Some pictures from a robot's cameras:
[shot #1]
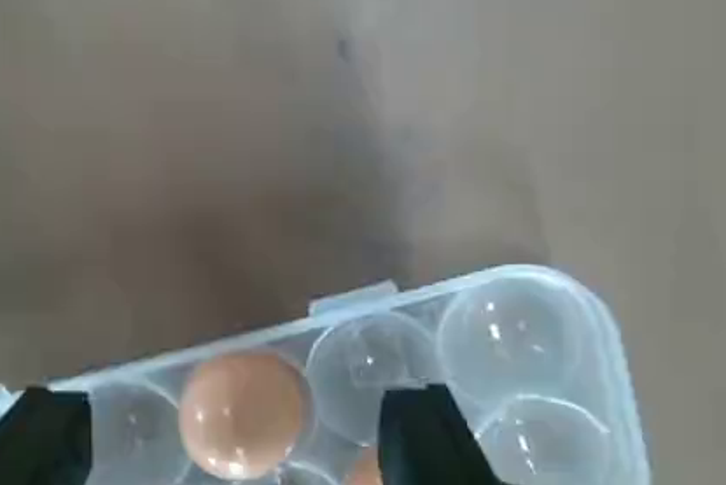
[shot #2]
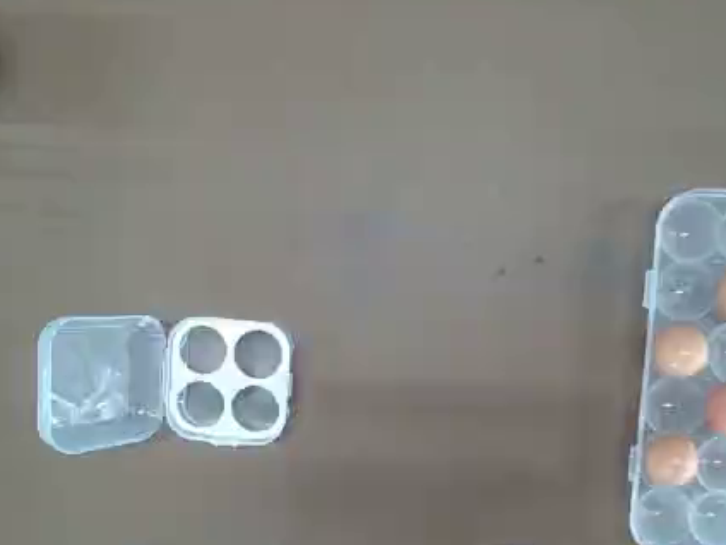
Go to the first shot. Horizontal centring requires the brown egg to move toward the right.
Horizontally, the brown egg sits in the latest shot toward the right.
